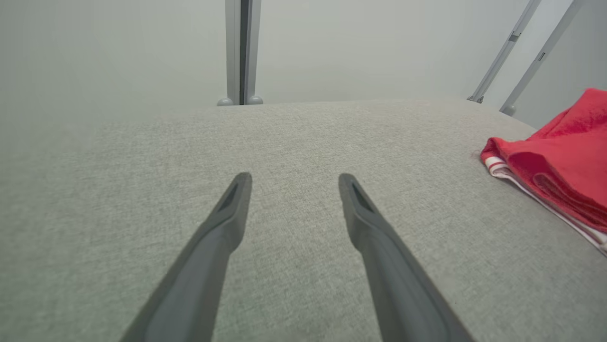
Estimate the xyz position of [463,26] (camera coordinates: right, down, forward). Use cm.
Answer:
(52.0, -44.8, 73.4)

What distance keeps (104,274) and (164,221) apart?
1.42 inches

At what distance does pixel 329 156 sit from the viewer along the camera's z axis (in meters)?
0.21

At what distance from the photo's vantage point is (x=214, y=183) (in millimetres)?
163

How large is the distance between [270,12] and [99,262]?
531 mm

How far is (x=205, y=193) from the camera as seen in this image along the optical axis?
0.504ft

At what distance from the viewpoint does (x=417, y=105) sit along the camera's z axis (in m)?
0.40

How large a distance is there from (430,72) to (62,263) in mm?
967

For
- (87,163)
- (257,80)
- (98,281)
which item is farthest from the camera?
(257,80)

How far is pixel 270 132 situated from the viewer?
0.767 feet

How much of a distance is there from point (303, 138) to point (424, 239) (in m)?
0.13

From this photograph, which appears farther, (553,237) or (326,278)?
(553,237)

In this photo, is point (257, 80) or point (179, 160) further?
point (257, 80)

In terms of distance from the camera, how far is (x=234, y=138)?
21.4 cm

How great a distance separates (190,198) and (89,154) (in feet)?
0.32

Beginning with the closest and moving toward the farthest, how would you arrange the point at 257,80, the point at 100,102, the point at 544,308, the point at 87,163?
the point at 544,308
the point at 87,163
the point at 100,102
the point at 257,80

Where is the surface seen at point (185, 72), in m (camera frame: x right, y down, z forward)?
(-0.245, -0.190, 0.479)

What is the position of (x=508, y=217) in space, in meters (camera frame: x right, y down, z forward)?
(0.165, 0.042, 0.182)

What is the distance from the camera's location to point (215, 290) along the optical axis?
6.6 centimetres

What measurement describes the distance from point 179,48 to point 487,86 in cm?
115.7

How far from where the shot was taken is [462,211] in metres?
0.18

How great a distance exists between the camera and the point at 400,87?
0.79 m

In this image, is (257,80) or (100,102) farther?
(257,80)
